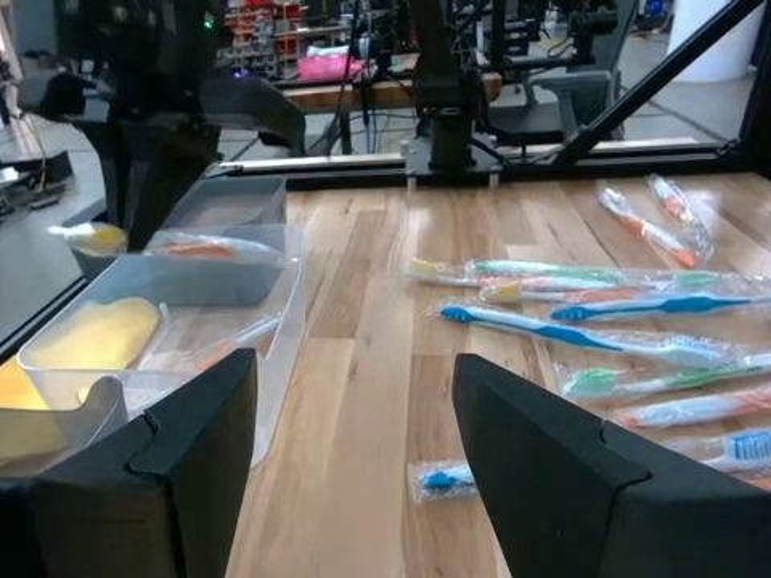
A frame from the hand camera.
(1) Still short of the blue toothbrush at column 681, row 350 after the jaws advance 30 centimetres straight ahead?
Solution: No
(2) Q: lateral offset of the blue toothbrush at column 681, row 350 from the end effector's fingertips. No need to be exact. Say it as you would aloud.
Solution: Twenty-three centimetres to the right
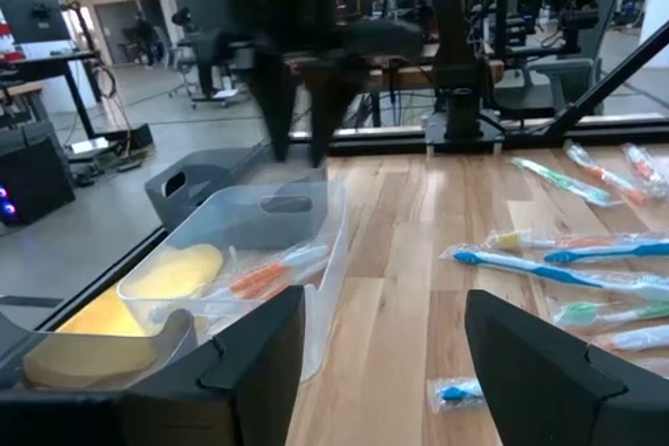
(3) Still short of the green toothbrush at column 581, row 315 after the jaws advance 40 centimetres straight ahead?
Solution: No
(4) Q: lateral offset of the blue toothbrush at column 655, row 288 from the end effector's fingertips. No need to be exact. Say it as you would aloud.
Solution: Twenty-three centimetres to the right
